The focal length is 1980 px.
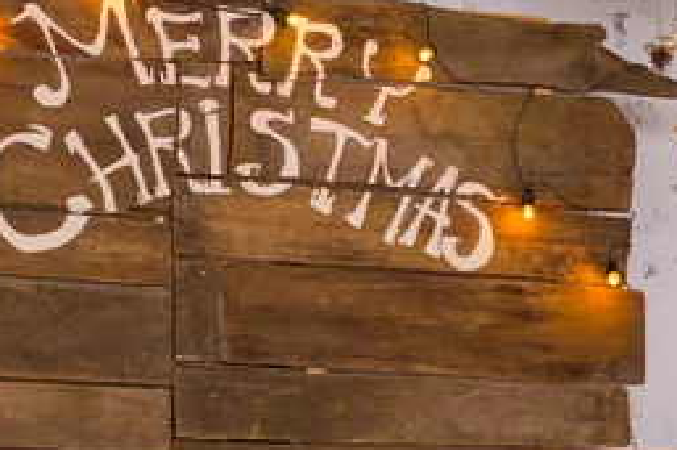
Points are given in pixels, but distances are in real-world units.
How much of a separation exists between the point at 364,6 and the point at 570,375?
1011mm

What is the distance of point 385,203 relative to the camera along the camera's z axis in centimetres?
467

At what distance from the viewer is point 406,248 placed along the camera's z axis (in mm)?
4654

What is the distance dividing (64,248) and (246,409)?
0.54 m

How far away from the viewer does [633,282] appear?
5.15m

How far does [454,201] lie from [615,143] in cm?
47

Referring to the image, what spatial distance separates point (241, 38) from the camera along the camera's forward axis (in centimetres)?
461

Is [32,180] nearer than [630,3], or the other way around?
[32,180]

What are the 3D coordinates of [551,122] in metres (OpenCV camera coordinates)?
(0.52, -0.25, 4.84)

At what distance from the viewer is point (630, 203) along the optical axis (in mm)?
5048

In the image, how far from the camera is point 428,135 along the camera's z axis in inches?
187

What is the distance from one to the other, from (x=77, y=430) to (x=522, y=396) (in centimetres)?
107

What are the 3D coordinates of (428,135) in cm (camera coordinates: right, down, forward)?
(21, -21, 474)

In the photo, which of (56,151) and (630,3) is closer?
(56,151)

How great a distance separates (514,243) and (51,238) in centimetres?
113

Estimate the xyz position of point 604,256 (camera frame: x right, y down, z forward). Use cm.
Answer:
(65, 8, 484)

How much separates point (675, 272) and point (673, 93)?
1.69 ft

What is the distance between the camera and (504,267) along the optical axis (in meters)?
4.74

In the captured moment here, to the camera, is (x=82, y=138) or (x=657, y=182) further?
(x=657, y=182)

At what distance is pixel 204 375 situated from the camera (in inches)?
174

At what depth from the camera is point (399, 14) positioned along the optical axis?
4.74 metres
